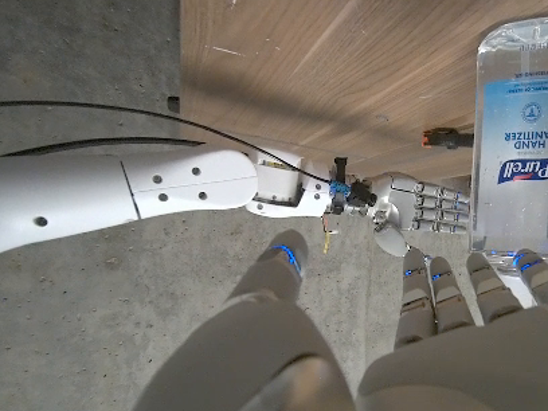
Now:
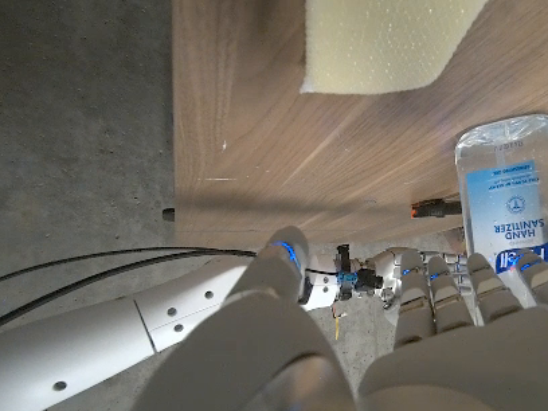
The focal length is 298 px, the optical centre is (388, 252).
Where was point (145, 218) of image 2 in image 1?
[150, 109]
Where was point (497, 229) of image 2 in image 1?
[507, 136]
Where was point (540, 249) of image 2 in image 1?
[547, 161]
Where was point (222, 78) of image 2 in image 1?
out of view
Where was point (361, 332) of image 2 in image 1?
[357, 265]
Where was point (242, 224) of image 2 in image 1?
[248, 126]
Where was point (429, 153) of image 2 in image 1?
[450, 56]
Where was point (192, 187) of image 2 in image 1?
[199, 57]
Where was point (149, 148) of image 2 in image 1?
[156, 33]
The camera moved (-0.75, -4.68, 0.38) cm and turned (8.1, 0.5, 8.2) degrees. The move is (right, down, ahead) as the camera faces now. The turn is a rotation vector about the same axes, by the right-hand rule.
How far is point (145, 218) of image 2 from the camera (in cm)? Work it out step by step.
In image 1: (150, 109)
Lens distortion: small, but non-square pixels can throw off triangulation
Depth ≈ 71.3 cm
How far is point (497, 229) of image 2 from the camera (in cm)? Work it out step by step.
In image 1: (507, 136)
Lens distortion: small, but non-square pixels can throw off triangulation
Depth ≈ 25.4 cm
